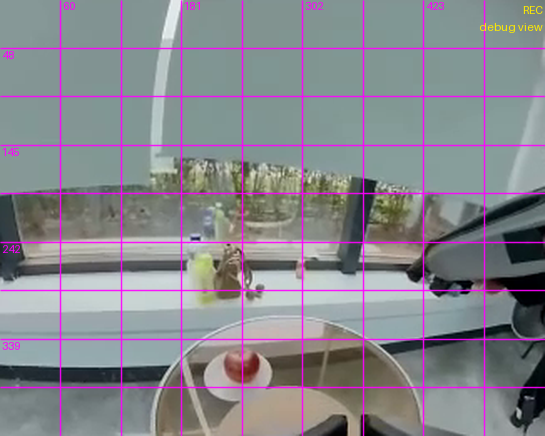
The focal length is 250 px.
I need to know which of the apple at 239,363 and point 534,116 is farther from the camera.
point 534,116
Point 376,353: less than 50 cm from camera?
no
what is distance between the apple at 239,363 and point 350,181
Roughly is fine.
109 cm
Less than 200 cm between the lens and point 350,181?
yes
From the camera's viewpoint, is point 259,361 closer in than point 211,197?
yes
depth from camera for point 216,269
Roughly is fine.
119 cm
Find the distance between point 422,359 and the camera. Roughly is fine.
116 cm
